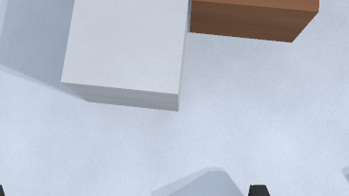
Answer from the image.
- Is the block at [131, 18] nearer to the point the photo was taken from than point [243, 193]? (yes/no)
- Yes
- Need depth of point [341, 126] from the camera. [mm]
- Roughly 148 mm
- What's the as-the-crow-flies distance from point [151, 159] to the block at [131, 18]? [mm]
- Roughly 57 mm
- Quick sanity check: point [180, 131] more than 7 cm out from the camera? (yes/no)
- Yes
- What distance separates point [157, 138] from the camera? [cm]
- Roughly 14.8 cm
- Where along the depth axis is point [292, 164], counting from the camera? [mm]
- Roughly 146 mm
